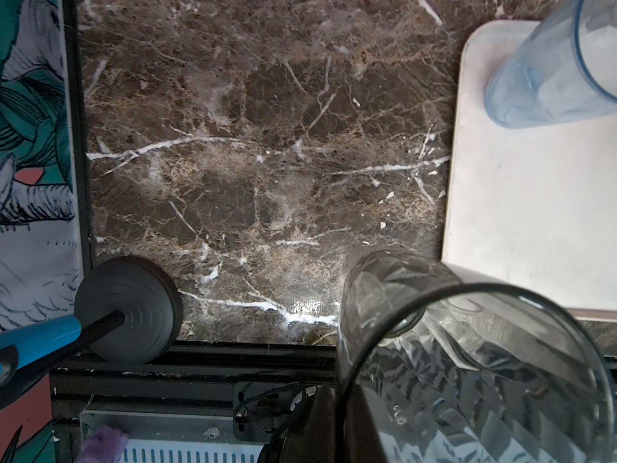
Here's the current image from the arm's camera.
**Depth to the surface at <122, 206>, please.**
35.5 centimeters

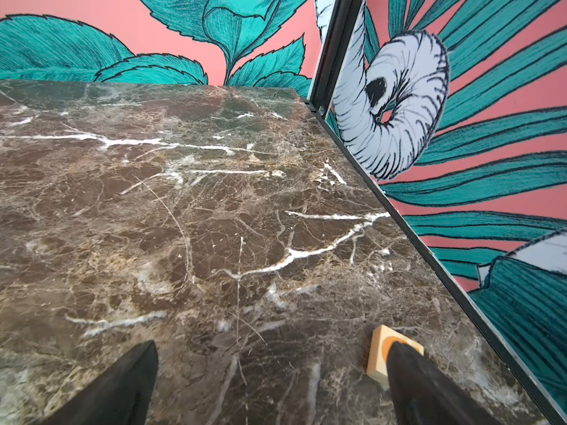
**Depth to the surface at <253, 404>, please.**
13.6 centimeters

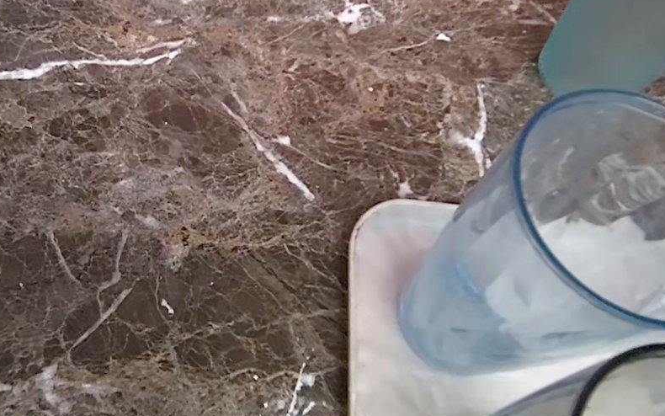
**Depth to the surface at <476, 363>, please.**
29.1 centimeters

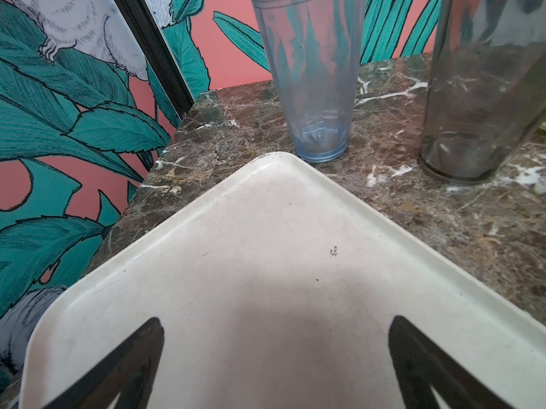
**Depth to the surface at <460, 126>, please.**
15.8 centimeters

